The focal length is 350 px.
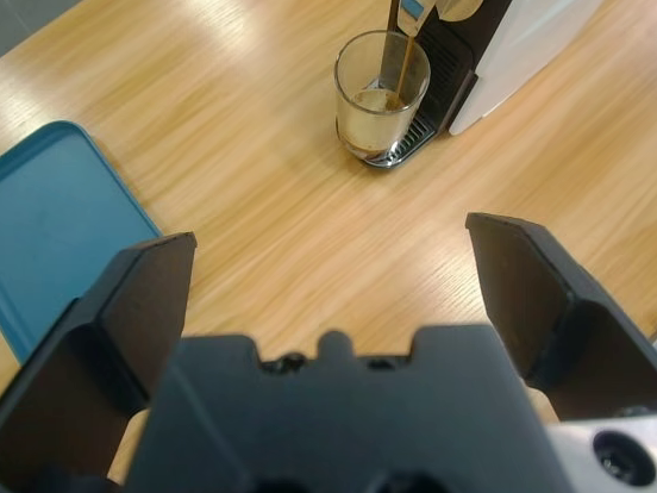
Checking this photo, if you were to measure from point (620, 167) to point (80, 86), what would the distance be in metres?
0.590

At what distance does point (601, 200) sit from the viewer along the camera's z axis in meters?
0.361

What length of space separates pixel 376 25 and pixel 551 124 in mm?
221

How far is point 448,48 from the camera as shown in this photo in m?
0.269

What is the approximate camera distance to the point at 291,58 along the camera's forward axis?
401mm

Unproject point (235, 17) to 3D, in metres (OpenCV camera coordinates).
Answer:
(-0.107, -0.263, 0.414)

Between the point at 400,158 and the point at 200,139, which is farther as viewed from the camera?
the point at 200,139

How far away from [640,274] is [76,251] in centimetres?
56.0

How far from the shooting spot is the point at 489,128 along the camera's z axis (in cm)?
38.0

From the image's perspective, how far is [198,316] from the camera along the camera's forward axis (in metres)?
0.338

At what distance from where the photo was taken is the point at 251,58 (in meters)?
0.401

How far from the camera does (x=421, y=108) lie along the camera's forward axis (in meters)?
0.350

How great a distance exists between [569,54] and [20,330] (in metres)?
0.645

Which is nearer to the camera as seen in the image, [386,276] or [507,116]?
[386,276]

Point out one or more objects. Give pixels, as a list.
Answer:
- small clear glass (381, 95)

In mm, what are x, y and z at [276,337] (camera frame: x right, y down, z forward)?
(-49, 87, 334)

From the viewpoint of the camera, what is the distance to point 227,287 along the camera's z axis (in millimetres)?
344

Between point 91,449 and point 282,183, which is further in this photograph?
point 282,183
